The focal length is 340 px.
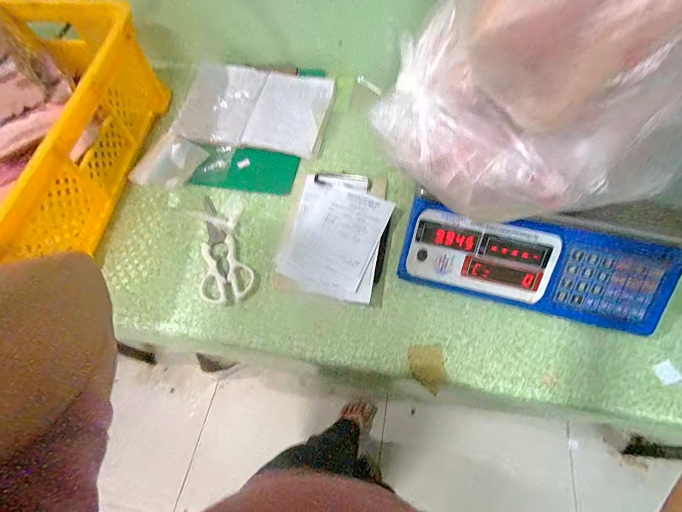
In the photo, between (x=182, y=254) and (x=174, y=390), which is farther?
(x=174, y=390)

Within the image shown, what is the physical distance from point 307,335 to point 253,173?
30.4cm

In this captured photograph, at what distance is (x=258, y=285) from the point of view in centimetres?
50.5

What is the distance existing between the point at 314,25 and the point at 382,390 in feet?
3.44

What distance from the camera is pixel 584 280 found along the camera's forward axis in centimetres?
43.8

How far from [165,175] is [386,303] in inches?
17.03

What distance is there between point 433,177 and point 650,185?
205mm

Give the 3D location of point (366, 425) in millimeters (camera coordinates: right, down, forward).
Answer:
(83, 552, 1113)

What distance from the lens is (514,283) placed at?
456 mm

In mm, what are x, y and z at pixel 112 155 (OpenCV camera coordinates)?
(-365, -160, 548)

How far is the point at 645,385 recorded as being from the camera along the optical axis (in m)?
0.43

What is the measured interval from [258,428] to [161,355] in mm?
424

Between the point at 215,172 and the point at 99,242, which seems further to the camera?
the point at 215,172

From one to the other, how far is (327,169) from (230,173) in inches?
6.69

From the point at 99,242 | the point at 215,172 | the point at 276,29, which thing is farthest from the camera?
the point at 276,29

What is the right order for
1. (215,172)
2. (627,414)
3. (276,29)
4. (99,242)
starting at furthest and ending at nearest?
1. (276,29)
2. (215,172)
3. (99,242)
4. (627,414)

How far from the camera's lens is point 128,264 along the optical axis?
0.52m

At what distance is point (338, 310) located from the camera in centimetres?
48.2

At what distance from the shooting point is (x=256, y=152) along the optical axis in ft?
2.03

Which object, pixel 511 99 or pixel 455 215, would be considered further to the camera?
pixel 455 215

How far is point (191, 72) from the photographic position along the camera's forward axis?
2.349 feet

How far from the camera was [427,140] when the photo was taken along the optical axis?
340 millimetres

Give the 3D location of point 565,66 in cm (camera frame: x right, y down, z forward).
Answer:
(14.9, -12.5, 22.7)
